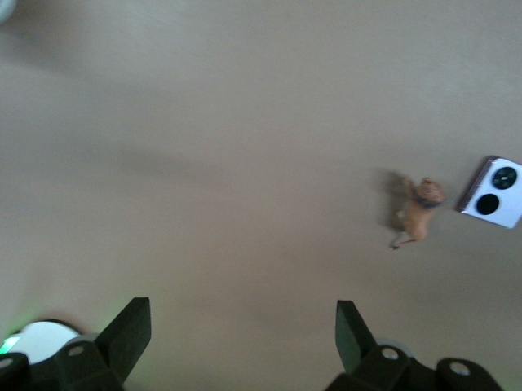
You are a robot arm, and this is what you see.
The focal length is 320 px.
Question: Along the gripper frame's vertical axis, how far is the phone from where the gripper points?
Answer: 0.050 metres up

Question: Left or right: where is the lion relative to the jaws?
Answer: right

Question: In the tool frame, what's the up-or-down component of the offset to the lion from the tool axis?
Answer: 0.027 metres up

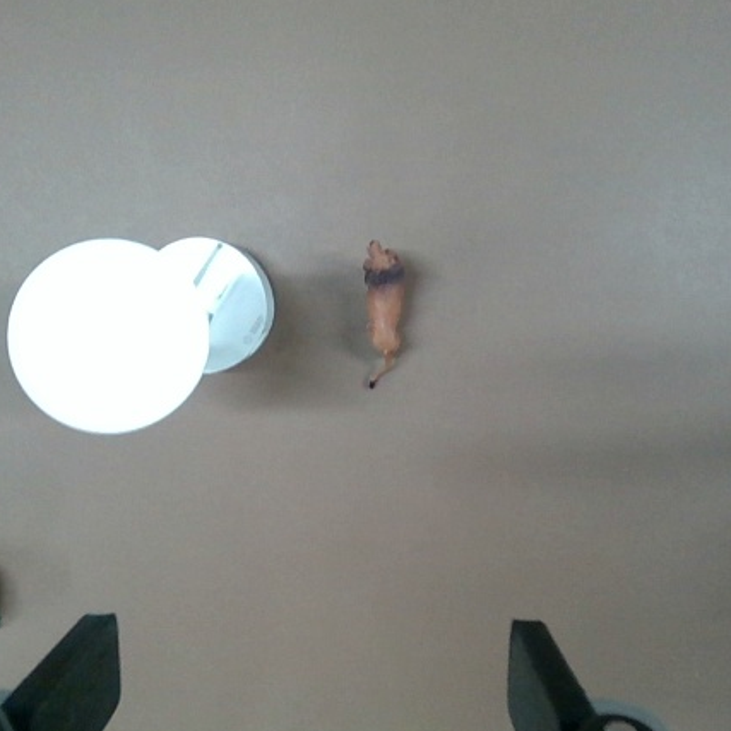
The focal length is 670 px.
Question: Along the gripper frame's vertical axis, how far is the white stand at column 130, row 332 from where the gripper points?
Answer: 0.086 metres up

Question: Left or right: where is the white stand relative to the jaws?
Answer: left

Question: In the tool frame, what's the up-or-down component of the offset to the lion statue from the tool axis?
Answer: 0.112 metres up

